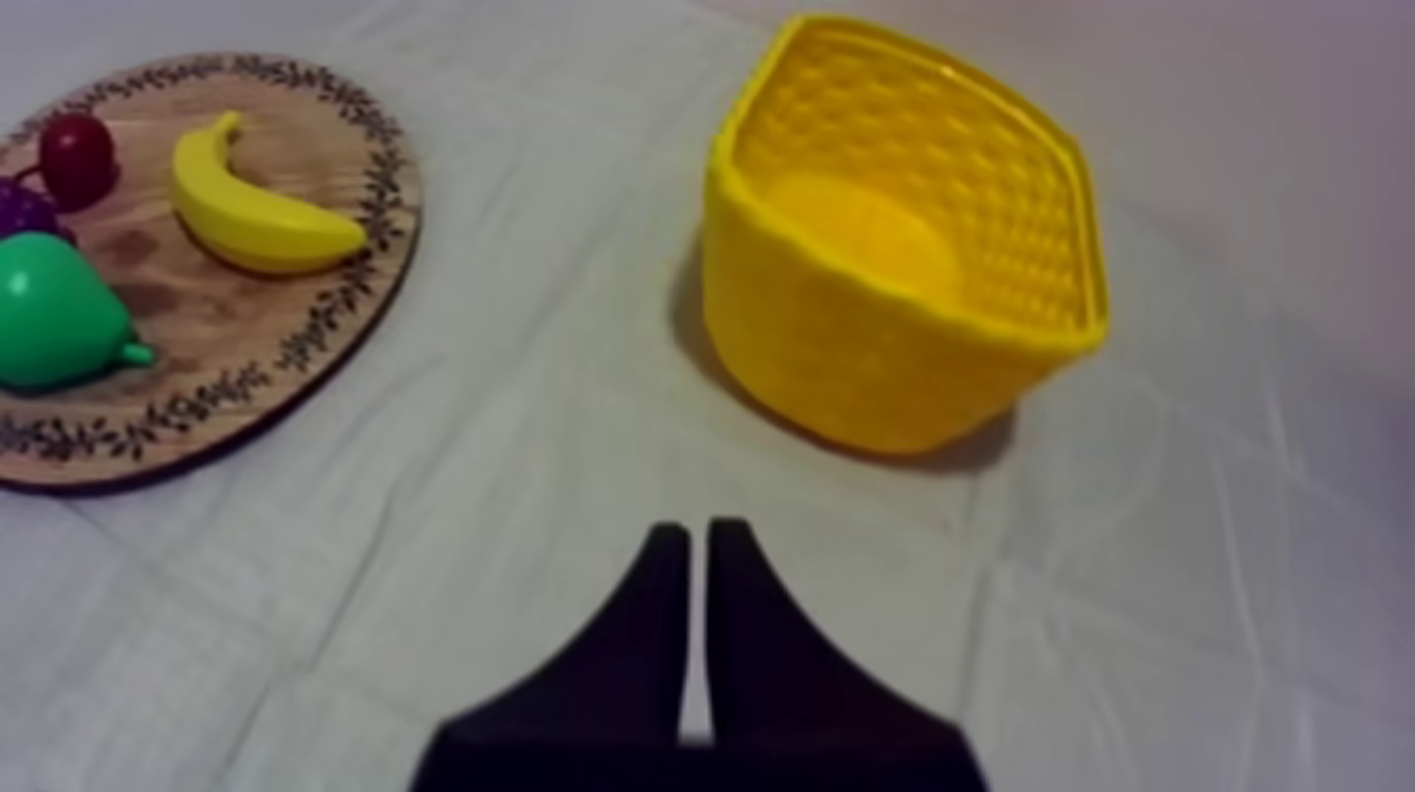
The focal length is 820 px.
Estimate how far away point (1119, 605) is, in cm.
36.4
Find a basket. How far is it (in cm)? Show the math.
Position in the image: (885, 359)
Opposite edges: (712, 144), (1076, 360)
Apparent size = √((1076 - 712)² + (360 - 144)²) = 423 px
Actual size ≈ 16.3 cm
Distance = focal length · actual size / apparent size = 820 · 16.3 / 423 = 31.6 cm
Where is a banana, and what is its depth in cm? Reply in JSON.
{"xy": [253, 209], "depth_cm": 31.2}
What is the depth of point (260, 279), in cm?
33.4
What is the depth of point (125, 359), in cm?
28.6
